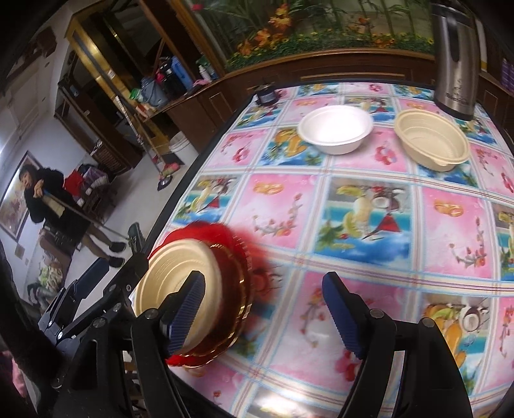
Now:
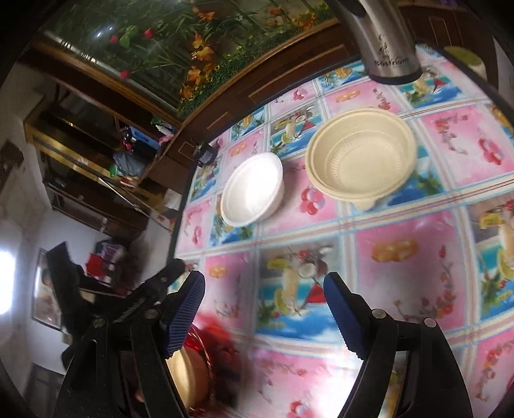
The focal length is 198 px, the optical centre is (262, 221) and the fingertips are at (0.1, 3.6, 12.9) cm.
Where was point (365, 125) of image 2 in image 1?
[434, 126]
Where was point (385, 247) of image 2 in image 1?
[443, 204]
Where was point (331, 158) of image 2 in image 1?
[405, 134]
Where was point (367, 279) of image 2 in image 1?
[431, 221]
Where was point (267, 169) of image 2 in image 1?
[350, 120]
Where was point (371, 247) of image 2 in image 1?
[433, 200]
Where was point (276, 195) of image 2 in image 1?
[361, 138]
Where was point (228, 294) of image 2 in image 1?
[278, 210]
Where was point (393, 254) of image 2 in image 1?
[448, 210]
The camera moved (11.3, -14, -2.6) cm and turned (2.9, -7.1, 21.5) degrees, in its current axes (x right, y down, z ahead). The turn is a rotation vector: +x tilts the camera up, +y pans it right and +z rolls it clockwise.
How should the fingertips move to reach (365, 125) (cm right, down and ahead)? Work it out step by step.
In image 1: (434, 126)
Lens distortion: too large to triangulate
Estimated depth ≈ 22.9 cm
Right of the camera ≈ 14.5 cm
Down from the camera ≈ -13.6 cm
Offset = (right, down, depth) - fingertips = (14.5, -13.6, 22.9) - (0.1, 3.6, 12.9) = (14.4, -17.2, 10.0) cm
Between the fingers? no
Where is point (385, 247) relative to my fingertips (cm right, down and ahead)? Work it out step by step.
In image 1: (443, 204)
Lens distortion: too large to triangulate
Estimated depth ≈ 18.7 cm
Right of the camera ≈ 13.6 cm
Down from the camera ≈ 2.9 cm
Offset = (right, down, depth) - fingertips = (13.6, 2.9, 18.7) - (0.1, 3.6, 12.9) = (13.5, -0.7, 5.8) cm
Between the fingers? no
